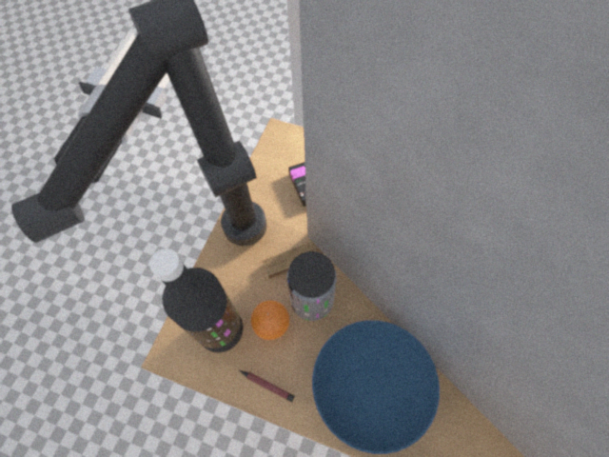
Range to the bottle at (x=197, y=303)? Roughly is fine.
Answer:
52 centimetres
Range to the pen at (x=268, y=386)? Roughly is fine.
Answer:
68 centimetres
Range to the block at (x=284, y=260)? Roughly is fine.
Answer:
76 centimetres
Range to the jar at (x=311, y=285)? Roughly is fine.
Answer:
61 centimetres
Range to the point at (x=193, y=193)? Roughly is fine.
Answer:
166 centimetres
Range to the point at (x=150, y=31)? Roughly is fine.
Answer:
46 centimetres
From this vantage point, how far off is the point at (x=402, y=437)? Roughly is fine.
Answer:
63 centimetres
